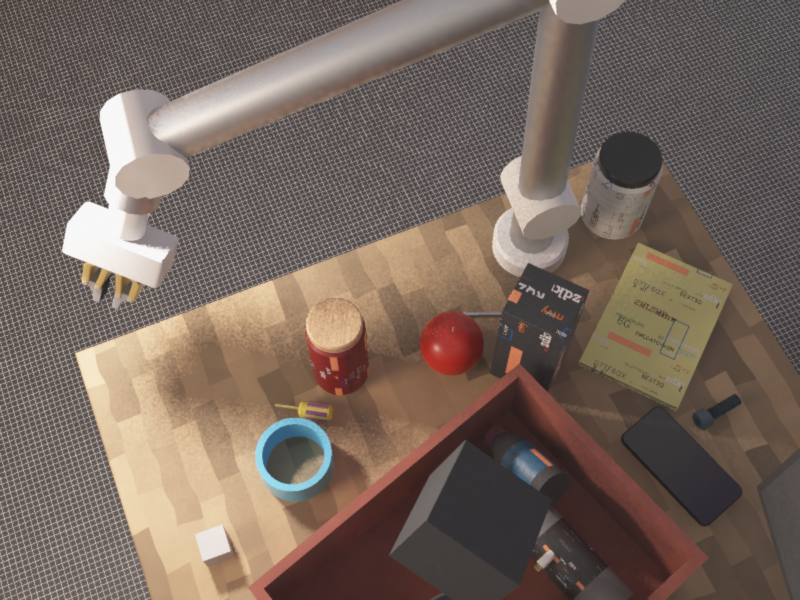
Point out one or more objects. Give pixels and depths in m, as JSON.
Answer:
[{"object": "box", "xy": [472, 527], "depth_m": 1.054}, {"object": "screwdriver", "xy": [312, 410], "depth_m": 1.313}]

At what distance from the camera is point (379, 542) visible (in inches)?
49.51

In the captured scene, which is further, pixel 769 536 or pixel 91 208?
pixel 769 536

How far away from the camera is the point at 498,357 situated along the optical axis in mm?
1297

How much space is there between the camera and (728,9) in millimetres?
2732

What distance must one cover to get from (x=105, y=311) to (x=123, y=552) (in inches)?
21.76

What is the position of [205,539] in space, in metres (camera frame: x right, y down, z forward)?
(-0.230, 0.283, 1.230)

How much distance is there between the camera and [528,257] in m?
1.39

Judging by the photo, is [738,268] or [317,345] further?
[738,268]

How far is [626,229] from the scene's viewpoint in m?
1.41

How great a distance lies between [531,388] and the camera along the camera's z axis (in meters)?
1.22

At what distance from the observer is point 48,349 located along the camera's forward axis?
231.9cm

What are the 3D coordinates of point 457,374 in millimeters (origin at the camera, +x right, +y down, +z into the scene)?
(73, 95, 1323)

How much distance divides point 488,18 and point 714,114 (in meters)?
1.79

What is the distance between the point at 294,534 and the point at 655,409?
479 millimetres

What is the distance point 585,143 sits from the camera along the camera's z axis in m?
2.55

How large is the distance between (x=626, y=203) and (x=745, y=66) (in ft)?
4.93

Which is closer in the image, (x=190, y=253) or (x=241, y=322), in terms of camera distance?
(x=241, y=322)
